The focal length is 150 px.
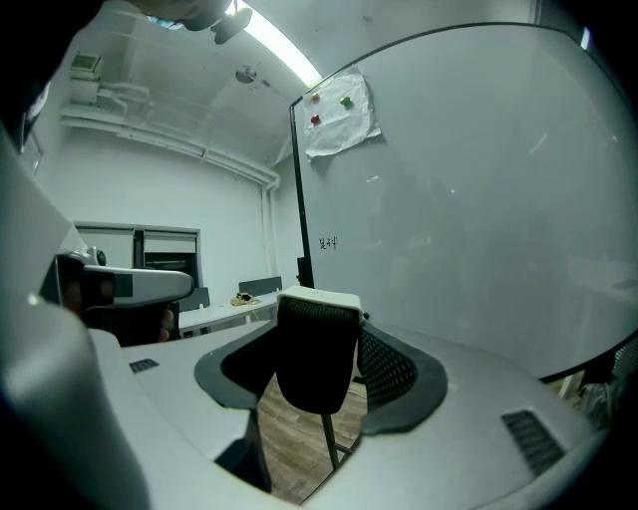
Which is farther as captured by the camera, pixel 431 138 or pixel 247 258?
pixel 247 258

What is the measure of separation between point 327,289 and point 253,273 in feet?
7.408

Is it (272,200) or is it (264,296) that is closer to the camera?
(264,296)

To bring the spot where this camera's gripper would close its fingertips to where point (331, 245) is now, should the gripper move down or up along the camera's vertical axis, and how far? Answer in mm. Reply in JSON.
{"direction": "up", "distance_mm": 67}

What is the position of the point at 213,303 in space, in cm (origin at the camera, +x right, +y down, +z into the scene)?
(-143.1, 69.6, 173.0)

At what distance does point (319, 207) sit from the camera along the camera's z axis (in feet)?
1.174

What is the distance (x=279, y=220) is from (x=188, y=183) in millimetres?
1622

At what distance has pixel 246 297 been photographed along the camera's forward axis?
5.827 feet

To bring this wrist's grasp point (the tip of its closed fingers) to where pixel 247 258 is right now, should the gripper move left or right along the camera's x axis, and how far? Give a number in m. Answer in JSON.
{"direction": "left", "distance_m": 1.153}

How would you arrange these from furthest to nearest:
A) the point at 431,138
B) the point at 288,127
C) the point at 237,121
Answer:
the point at 288,127
the point at 237,121
the point at 431,138

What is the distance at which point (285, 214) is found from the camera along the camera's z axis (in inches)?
106.38

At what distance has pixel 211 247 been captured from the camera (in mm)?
1864

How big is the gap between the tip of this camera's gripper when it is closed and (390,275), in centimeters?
21.0

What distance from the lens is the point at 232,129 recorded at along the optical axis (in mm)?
1954

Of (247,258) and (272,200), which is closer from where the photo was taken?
(247,258)

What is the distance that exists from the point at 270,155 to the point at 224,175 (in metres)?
0.982

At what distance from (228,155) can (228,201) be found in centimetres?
71.6

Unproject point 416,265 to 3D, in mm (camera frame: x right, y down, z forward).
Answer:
(168, 24, 236)

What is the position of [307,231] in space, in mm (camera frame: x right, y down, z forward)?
(-32, -52, 384)

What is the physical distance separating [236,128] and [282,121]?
80.6 cm

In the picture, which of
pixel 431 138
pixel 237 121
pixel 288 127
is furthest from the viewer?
pixel 288 127

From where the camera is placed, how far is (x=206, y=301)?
62.65 inches

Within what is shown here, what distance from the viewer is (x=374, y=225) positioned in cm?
28.0

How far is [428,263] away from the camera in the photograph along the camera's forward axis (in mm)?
224

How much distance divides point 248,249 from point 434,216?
2509mm

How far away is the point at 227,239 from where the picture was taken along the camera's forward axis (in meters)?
2.071

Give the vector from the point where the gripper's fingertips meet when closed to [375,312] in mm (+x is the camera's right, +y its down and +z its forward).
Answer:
(118, 69, 175)
